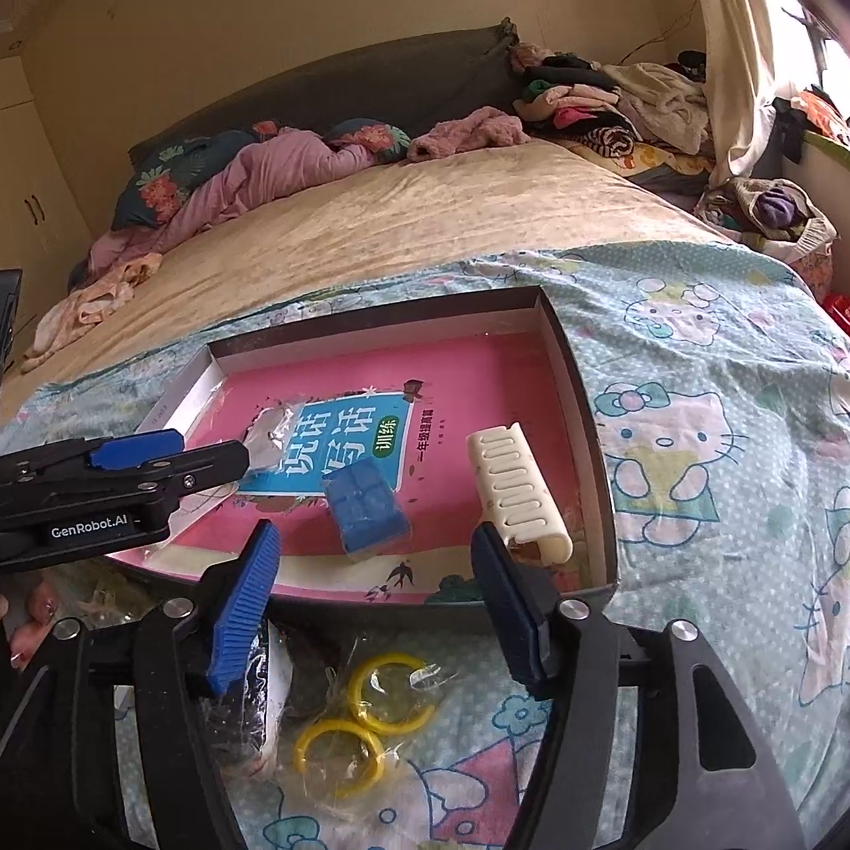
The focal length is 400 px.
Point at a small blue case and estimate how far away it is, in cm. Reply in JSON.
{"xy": [369, 518], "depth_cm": 17.6}
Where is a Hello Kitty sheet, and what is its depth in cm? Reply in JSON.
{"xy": [696, 361], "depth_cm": 20.3}
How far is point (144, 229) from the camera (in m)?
1.169
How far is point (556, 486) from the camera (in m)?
0.186
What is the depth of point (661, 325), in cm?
25.2
